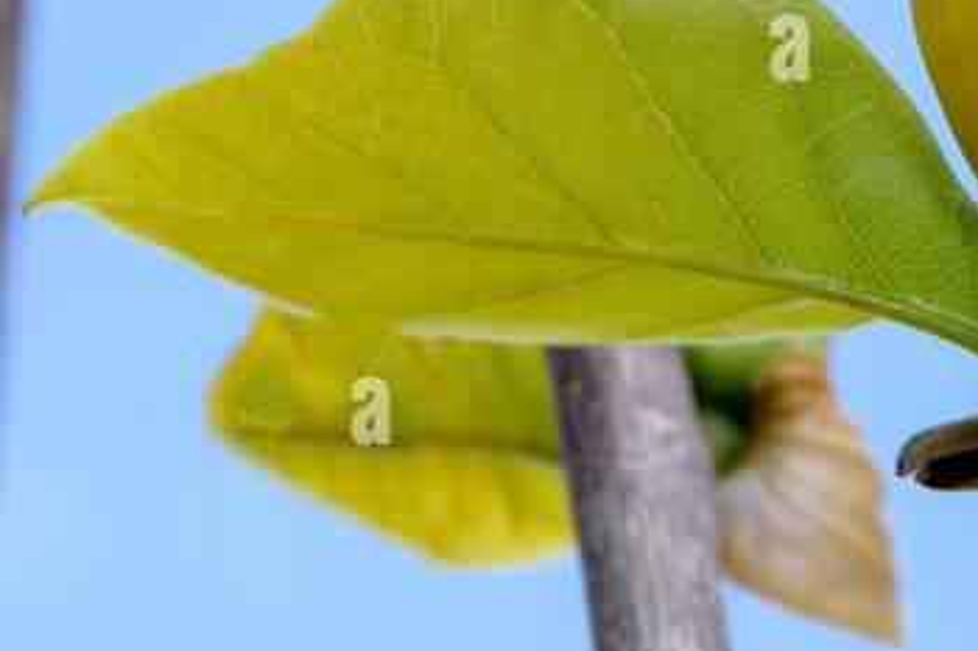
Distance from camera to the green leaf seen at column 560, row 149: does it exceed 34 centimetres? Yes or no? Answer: yes
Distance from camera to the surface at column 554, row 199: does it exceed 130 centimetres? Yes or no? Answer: no
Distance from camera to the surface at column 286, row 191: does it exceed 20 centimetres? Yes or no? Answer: yes
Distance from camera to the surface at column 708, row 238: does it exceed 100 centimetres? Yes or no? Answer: no
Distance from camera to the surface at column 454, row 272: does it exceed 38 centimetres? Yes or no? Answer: yes
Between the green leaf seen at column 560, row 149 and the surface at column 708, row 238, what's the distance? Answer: 1.8 centimetres
